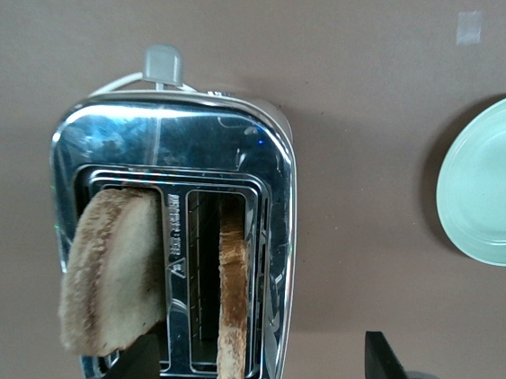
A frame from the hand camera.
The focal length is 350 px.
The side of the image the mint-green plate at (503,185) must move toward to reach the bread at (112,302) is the left.
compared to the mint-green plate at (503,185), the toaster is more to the left in this shot.
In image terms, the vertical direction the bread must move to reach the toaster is up.
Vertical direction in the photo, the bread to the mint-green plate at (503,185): up.
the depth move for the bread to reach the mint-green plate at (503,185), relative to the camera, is farther
